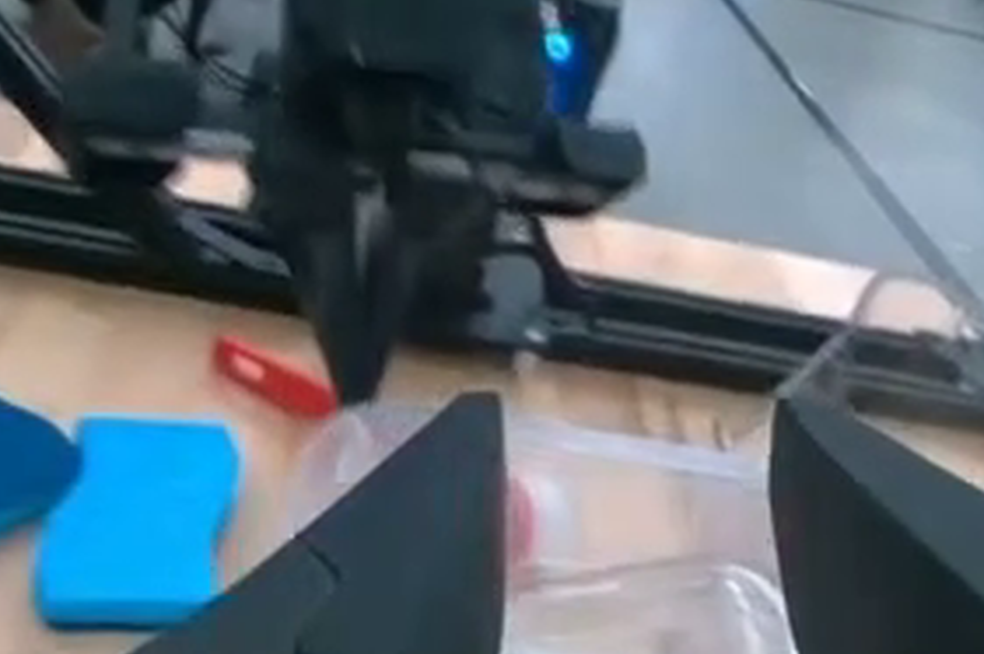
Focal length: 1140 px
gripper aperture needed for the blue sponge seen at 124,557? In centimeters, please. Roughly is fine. About 6 centimeters, judging by the image.
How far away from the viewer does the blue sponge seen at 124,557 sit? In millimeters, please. The camera is 428 millimeters from the blue sponge seen at 124,557.
